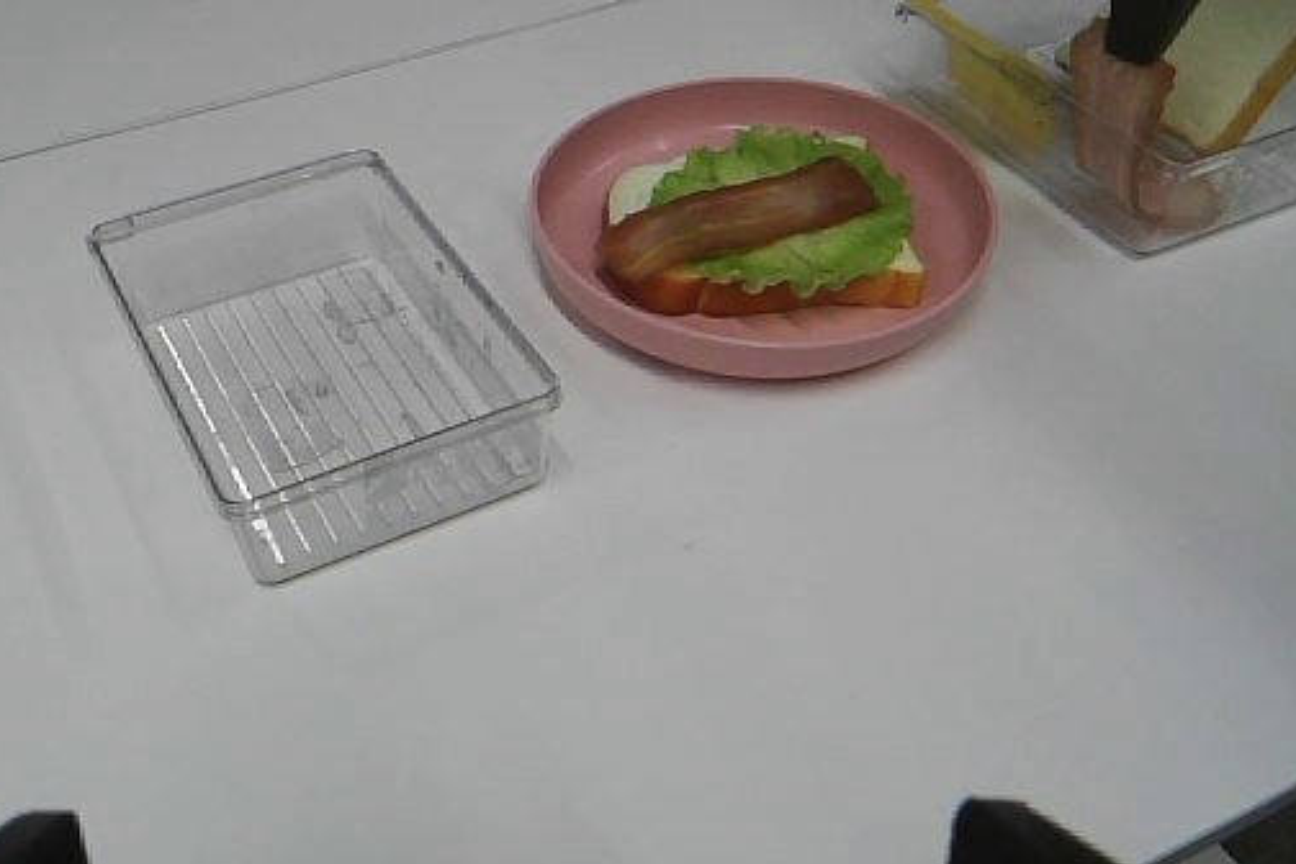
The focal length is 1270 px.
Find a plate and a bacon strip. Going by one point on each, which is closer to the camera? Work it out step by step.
Plate: pixel (654, 127), depth ≈ 63.6 cm
Bacon strip: pixel (739, 217), depth ≈ 55.3 cm
Depths: 55.3 < 63.6
Closer to the camera: bacon strip
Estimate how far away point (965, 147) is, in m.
0.651
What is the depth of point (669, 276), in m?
0.553
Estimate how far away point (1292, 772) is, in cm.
40.7
